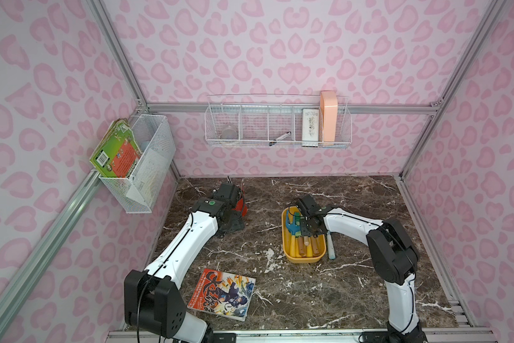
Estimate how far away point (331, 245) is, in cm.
96.0
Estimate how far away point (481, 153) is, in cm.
81.4
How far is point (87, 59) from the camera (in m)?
0.702
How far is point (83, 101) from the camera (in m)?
0.692
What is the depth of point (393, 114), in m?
1.020
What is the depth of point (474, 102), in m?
0.835
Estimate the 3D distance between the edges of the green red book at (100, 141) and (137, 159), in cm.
14.8
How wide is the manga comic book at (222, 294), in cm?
13.7
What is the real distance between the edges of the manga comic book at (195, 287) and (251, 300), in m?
0.210
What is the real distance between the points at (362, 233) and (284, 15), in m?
0.720
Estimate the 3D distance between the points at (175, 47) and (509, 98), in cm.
107.8
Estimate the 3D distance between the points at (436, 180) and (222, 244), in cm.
96.5
